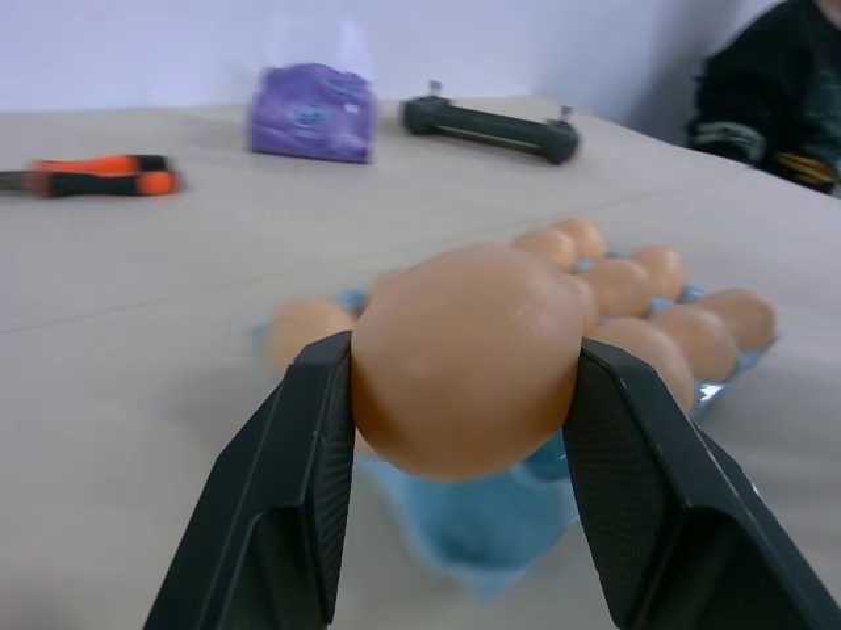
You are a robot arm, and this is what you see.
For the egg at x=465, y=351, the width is 3.9 cm.
